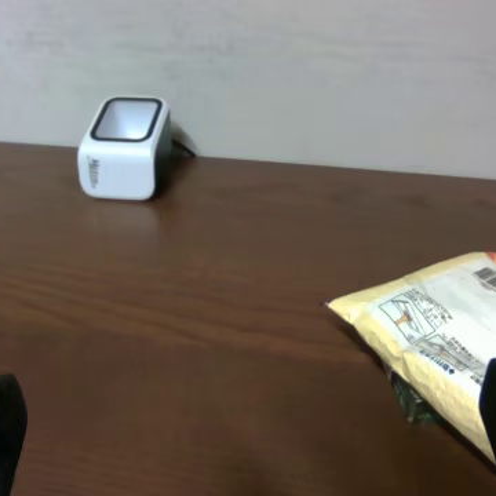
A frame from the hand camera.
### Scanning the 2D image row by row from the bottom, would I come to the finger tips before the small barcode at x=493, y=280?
Yes.

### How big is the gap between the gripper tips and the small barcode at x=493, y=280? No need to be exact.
The fingertips are 26 centimeters from the small barcode at x=493, y=280.

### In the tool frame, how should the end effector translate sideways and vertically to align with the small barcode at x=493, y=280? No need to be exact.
Aligning the claw with the small barcode at x=493, y=280 in gripper coordinates takes 17 centimeters to the right and 7 centimeters down.

